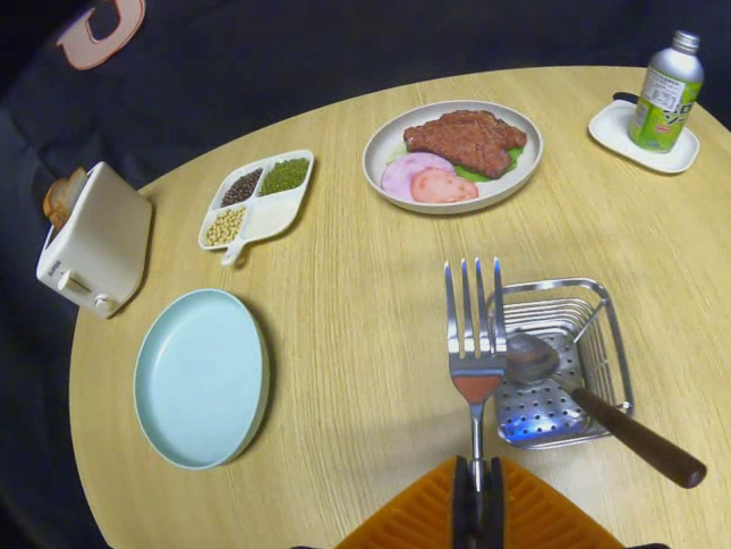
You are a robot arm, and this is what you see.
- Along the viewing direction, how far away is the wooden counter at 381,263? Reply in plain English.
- Maybe 14.4 in.
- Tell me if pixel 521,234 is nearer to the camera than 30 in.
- yes
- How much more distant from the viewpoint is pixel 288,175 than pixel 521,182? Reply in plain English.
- Estimated 6.2 in.
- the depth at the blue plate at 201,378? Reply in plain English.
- About 14.4 in.
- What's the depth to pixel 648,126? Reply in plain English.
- The camera is 12.3 in from pixel 648,126.
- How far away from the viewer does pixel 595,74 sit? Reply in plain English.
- Depth: 18.5 in.
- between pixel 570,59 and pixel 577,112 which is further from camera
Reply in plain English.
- Pixel 570,59 lies farther out.
